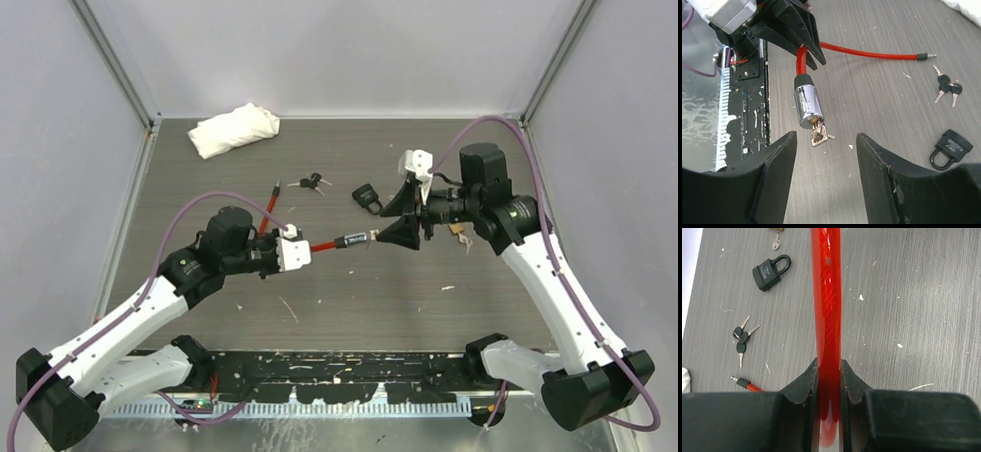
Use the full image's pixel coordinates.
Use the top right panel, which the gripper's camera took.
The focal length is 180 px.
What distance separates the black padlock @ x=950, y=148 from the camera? 38.3 cm
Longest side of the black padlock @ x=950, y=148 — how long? 8.8 cm
